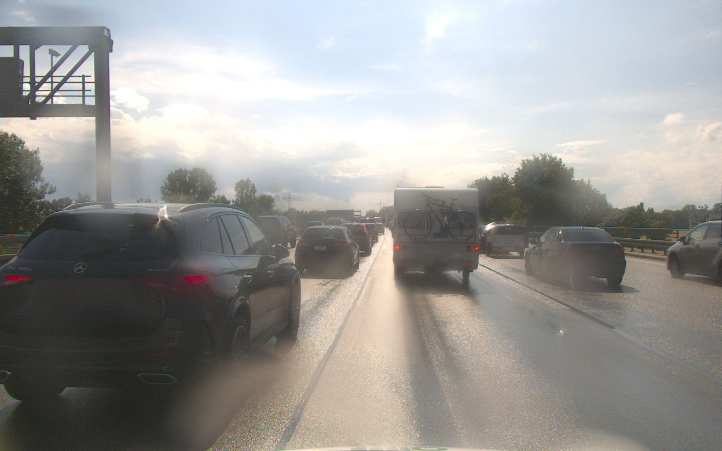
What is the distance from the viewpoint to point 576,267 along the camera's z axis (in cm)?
1438

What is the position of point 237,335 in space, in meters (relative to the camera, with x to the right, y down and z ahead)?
(-1.03, 0.86, 4.82)

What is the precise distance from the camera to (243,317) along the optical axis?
208 inches

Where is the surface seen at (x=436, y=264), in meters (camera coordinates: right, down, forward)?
(1.73, 1.01, 15.20)

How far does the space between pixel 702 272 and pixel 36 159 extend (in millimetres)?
49922

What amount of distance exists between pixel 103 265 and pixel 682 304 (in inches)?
421

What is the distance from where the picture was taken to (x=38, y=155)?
55.5 meters

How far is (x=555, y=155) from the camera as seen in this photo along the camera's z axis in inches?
2709

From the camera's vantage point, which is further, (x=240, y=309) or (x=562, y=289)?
(x=562, y=289)

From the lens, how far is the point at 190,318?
160 inches

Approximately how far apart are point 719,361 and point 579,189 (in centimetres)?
6358

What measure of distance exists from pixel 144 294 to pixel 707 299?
11737mm

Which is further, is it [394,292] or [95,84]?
[95,84]

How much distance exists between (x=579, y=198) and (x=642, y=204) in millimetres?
7506

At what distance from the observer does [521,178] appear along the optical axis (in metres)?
69.2

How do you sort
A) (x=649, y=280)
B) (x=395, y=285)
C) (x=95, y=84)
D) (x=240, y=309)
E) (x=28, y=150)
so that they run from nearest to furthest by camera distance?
1. (x=240, y=309)
2. (x=395, y=285)
3. (x=649, y=280)
4. (x=95, y=84)
5. (x=28, y=150)

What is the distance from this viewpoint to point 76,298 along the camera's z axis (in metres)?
4.18

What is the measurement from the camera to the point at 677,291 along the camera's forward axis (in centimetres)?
1361

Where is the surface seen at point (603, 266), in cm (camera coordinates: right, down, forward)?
(551, 99, 1415)

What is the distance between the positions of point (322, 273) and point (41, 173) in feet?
133

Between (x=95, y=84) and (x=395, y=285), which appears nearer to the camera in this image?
(x=395, y=285)

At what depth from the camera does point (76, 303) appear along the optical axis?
163 inches

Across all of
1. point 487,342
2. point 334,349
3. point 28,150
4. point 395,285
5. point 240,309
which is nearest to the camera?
point 240,309
